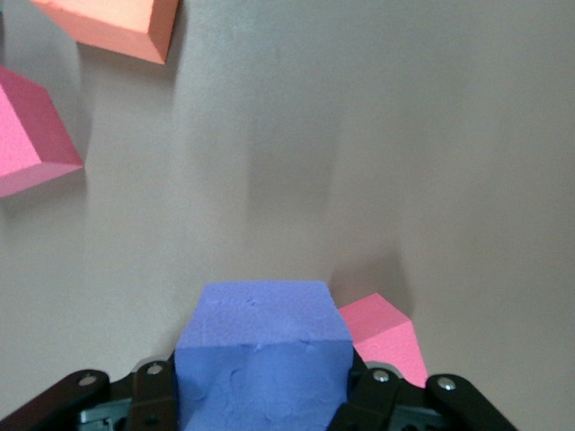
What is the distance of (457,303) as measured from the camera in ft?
1.04

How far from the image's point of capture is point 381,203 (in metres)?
0.29

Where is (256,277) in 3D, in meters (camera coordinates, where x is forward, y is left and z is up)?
(0.286, 0.028, -0.048)

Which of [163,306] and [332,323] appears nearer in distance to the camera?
[332,323]

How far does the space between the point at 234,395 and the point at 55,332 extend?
0.23m

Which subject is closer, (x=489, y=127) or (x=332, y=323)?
(x=332, y=323)

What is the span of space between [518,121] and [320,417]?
30.8 cm

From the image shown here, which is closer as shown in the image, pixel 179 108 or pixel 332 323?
pixel 332 323

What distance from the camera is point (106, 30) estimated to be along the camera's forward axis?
206 mm

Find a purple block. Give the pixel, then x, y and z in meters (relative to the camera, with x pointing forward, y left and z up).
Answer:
(260, 359), at (0.109, 0.009, -0.044)

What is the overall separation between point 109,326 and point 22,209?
108 millimetres

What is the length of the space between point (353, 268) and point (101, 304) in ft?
0.67

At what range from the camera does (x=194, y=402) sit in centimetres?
10.9

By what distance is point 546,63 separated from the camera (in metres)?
0.30

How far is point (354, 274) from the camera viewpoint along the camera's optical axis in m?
0.30

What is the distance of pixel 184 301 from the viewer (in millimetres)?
279

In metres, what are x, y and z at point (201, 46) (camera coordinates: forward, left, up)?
(0.256, 0.065, 0.128)

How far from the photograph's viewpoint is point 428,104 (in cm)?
28.8
